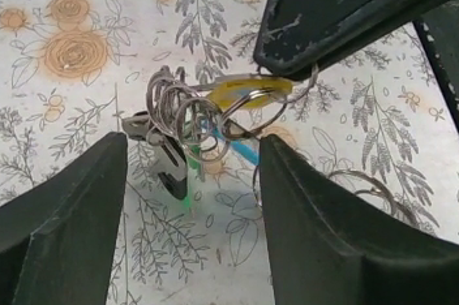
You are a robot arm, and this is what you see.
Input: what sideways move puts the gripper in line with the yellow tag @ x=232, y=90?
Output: right by 13 millimetres
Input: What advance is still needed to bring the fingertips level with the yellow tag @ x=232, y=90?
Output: roughly 19 millimetres
